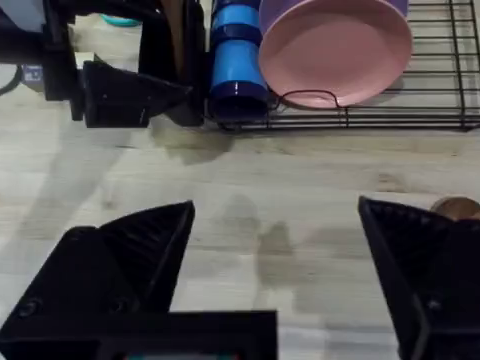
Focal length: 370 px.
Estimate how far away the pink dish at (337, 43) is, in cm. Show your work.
True size: about 17.4 cm
Edge pixels: (259, 54), (410, 54)
Size in pixels = 410 - 259 = 151 px
Distance = focal length * true size / size in pixels = 370 * 17.4 / 151 = 42.6 cm
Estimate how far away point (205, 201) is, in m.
0.498
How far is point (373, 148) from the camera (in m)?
0.508
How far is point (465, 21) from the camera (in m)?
0.550
